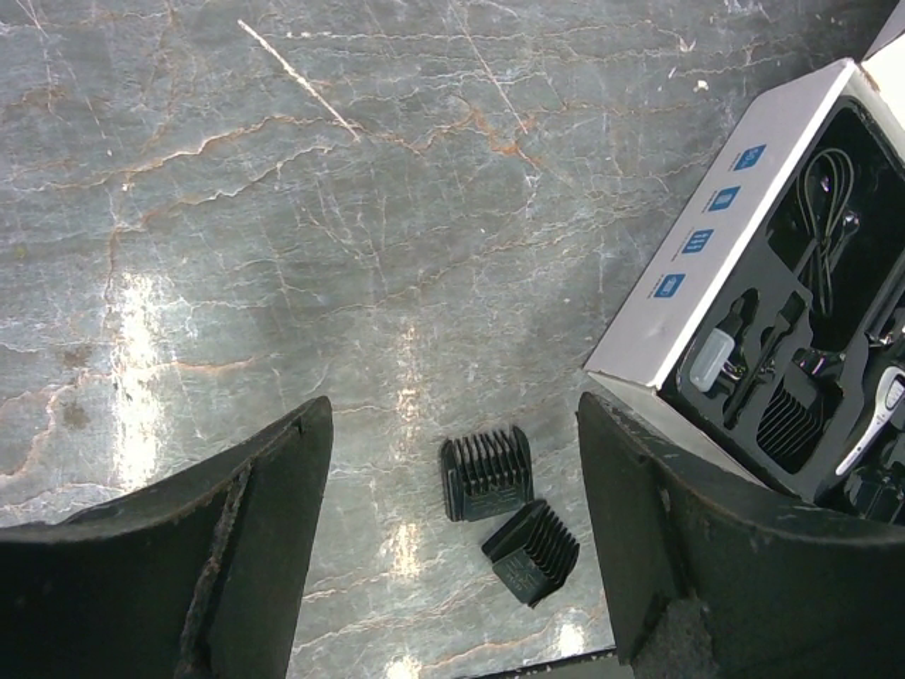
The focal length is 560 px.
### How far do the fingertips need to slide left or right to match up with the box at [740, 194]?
Right: 15.0 centimeters

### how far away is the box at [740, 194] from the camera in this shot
29.1 centimeters

